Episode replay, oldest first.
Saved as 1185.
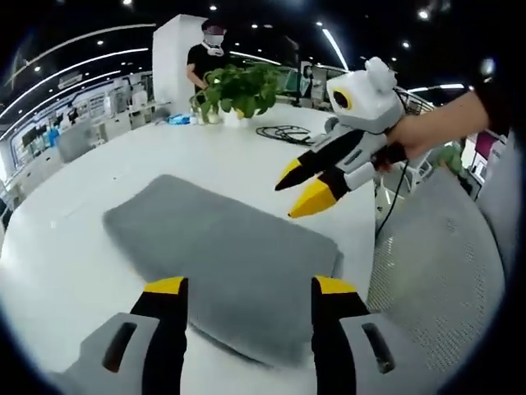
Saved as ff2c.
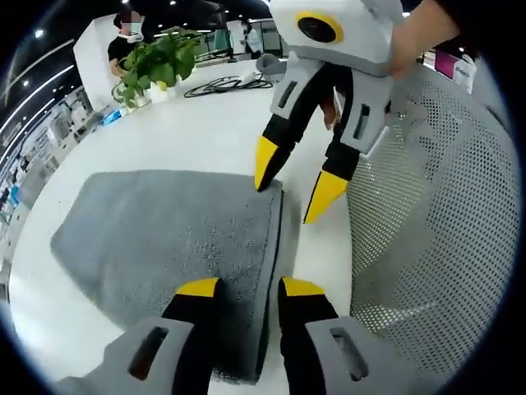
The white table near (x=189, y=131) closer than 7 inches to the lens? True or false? False.
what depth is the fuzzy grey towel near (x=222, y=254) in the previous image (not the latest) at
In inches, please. 8.5 inches.
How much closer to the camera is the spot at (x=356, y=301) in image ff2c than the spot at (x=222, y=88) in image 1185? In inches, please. 17.8 inches.
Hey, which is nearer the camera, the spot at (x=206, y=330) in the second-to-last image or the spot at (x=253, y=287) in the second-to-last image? The spot at (x=206, y=330) in the second-to-last image.
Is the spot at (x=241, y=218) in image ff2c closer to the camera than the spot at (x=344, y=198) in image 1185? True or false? True.
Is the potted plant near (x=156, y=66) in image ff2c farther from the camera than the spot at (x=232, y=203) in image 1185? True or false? True.
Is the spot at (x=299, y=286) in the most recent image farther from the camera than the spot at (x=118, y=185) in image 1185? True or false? False.
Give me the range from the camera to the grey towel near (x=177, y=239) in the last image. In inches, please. 5.4 inches.
